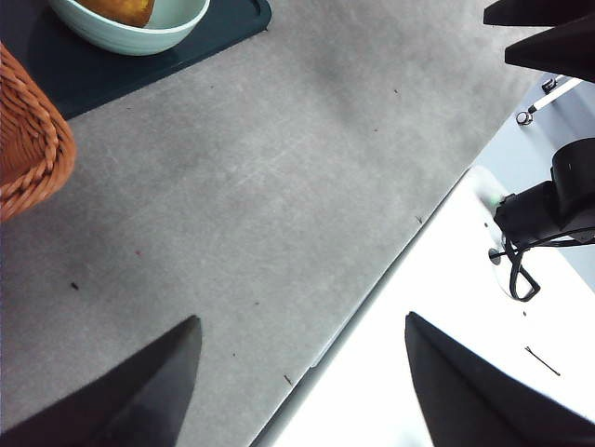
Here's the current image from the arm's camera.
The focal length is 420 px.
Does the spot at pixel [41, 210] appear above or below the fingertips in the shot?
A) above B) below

A) above

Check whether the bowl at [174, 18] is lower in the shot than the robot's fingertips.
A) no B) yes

A) no

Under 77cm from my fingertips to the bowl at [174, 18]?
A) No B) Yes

B) Yes

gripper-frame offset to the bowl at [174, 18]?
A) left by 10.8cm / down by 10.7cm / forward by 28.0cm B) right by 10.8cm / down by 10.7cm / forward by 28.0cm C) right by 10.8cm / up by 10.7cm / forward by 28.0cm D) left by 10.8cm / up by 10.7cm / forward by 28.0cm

D) left by 10.8cm / up by 10.7cm / forward by 28.0cm

